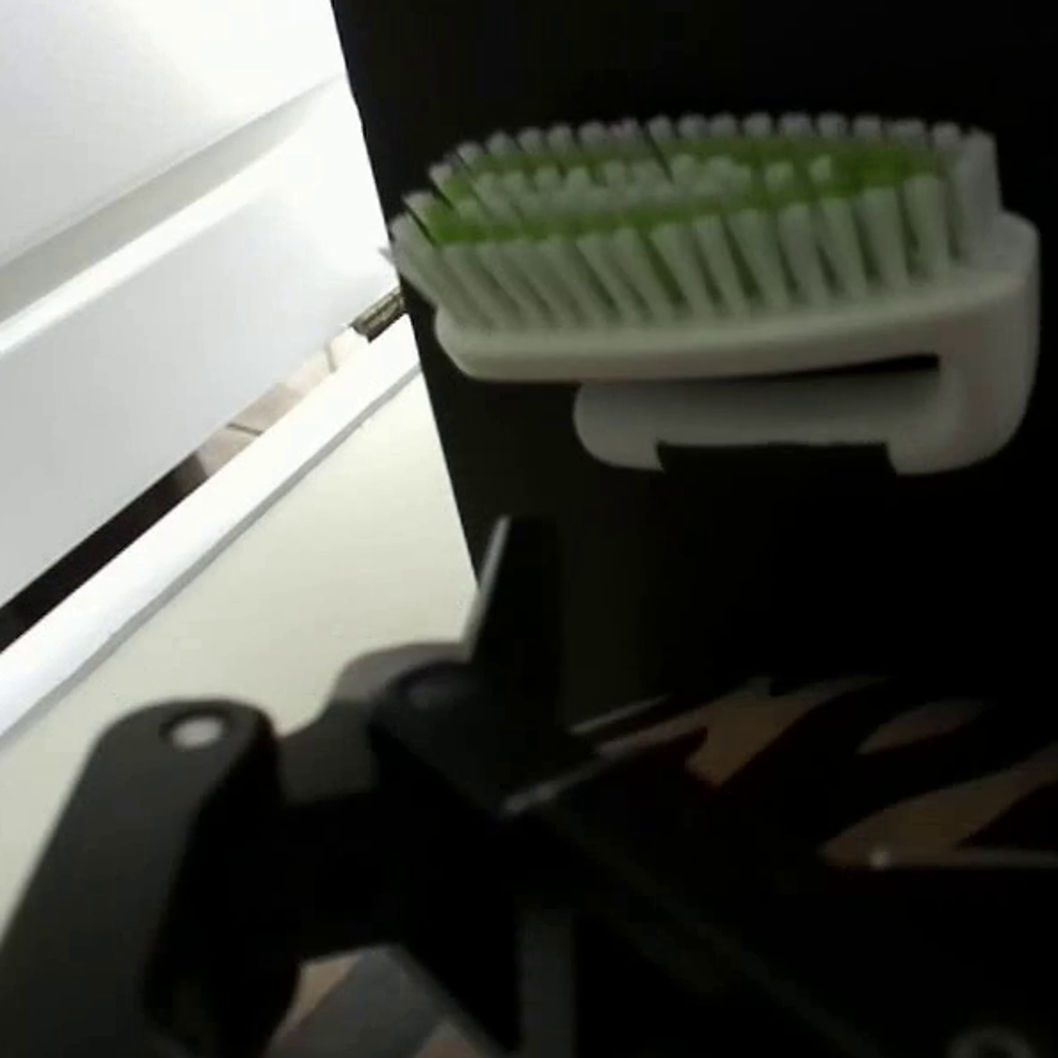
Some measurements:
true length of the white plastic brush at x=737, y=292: 10.3cm.
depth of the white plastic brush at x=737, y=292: 19.7cm.
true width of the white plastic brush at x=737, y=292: 5.9cm.
